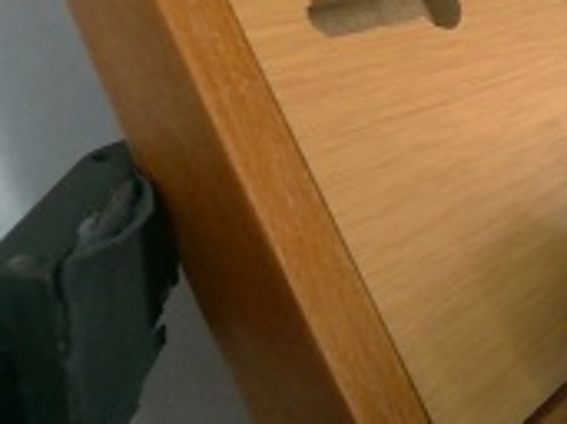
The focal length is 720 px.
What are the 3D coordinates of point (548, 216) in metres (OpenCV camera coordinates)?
(0.038, 0.001, 0.099)

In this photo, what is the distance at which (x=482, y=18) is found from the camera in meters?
0.105

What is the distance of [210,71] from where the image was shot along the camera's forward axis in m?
0.068

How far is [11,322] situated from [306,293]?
25 millimetres

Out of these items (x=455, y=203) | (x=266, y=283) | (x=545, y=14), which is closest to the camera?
(x=266, y=283)

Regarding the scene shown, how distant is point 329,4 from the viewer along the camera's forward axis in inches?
3.10

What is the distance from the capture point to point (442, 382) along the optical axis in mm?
71

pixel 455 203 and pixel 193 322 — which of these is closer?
pixel 455 203

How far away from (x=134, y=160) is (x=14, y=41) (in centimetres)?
5.1

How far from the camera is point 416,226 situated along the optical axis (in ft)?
0.283

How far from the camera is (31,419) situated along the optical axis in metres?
0.069

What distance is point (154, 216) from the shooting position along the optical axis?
3.05 inches

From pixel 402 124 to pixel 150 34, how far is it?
0.093 feet

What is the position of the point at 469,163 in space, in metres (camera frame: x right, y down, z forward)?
(0.025, -0.006, 0.094)

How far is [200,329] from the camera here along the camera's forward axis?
0.117 m

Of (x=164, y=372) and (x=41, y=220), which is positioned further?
(x=164, y=372)

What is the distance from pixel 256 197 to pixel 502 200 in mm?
43

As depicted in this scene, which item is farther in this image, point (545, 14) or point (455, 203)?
point (545, 14)

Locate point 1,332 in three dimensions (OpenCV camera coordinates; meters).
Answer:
(-0.024, 0.010, 0.066)

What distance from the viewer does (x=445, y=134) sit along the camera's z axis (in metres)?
0.091

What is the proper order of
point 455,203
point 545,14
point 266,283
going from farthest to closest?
point 545,14 → point 455,203 → point 266,283

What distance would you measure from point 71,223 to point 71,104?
0.178ft
